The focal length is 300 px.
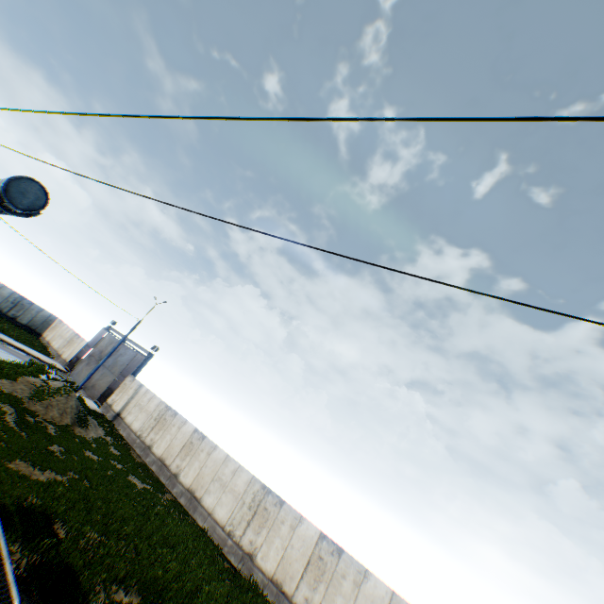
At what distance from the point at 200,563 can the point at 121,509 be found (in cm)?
418

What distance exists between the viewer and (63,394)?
19.3 meters

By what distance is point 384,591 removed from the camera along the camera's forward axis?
12.5m

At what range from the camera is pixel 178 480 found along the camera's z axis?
1930 centimetres

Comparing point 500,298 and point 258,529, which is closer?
point 500,298

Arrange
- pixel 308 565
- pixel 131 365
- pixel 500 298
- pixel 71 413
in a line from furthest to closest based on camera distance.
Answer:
pixel 131 365
pixel 71 413
pixel 308 565
pixel 500 298

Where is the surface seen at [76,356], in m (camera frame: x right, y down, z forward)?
(-25.25, 6.09, 33.88)

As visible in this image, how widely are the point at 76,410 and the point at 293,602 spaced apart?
16828mm

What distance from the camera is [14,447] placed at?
486 inches

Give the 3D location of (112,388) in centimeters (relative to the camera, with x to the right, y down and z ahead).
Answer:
(-1746, 797, 2786)

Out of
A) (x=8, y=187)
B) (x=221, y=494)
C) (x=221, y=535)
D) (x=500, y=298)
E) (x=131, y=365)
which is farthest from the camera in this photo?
(x=131, y=365)

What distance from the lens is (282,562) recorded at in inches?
571

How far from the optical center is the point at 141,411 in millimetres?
24438

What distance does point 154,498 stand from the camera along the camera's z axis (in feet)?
53.4

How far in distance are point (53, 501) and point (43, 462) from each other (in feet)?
8.05

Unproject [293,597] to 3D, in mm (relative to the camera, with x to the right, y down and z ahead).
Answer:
(-359, 13233, 13508)

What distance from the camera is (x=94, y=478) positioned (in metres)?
14.1

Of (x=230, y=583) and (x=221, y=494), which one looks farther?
(x=221, y=494)

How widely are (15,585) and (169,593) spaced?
769 centimetres

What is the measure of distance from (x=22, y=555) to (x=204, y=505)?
11.0 m

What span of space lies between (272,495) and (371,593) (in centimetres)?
619

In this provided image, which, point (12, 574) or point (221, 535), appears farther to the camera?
point (221, 535)

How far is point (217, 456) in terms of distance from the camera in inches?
760
